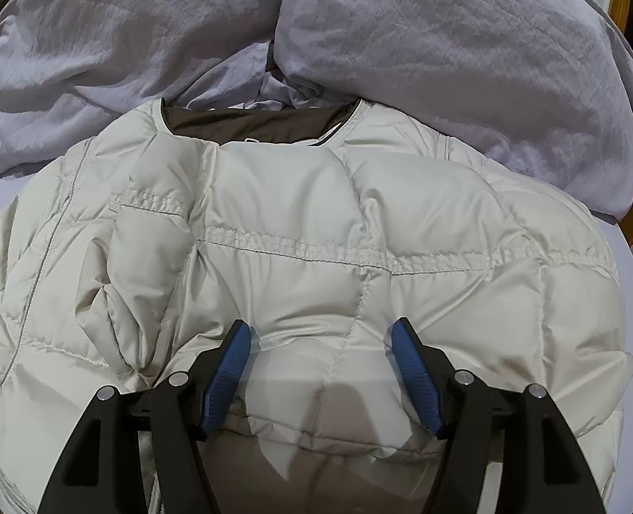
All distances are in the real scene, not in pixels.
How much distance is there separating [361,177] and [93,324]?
15.3cm

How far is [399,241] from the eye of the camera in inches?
4.81

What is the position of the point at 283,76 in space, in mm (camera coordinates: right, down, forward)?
(-34, -182, 230)

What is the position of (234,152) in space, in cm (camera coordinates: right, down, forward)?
(-4.9, -6.1, 14.6)

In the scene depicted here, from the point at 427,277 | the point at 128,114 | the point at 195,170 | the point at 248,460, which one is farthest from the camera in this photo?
the point at 128,114

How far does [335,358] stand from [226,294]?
0.171 ft

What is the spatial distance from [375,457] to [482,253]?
0.103 meters

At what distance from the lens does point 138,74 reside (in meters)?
0.188

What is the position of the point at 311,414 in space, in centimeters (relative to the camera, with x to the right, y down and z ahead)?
(-0.2, 5.5, 8.4)

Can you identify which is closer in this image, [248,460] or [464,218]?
[248,460]

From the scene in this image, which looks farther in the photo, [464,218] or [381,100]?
[381,100]

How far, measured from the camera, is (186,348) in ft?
0.321

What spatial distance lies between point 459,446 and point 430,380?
0.027m

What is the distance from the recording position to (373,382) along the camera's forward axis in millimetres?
91

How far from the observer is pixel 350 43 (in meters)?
0.173

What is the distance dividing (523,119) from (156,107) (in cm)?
34.2

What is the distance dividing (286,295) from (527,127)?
0.846 ft

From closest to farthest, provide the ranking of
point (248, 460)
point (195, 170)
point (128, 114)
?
point (248, 460), point (195, 170), point (128, 114)

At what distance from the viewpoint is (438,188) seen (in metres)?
0.133

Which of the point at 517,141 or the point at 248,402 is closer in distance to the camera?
the point at 248,402

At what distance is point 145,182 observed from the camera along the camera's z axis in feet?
0.372

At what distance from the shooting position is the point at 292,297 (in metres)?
0.108

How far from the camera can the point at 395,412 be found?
8.3 centimetres
